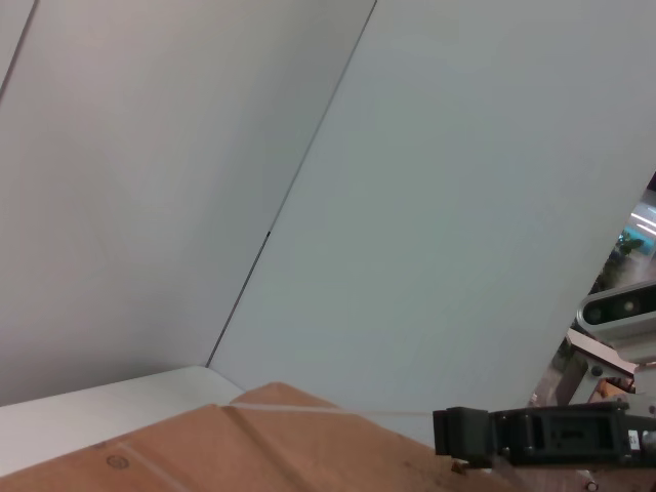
> distance from camera to point (249, 261)? A rough figure will do.
About 89 centimeters
> Is the distance from the camera to point (107, 52) smaller than the distance from the camera to point (484, 144)?
Yep
> Which is closest to the camera between point (383, 116) and point (156, 177)?
Point (156, 177)
> So how far away from us is point (178, 169) in this picture? A rough figure will do.
About 72 centimeters
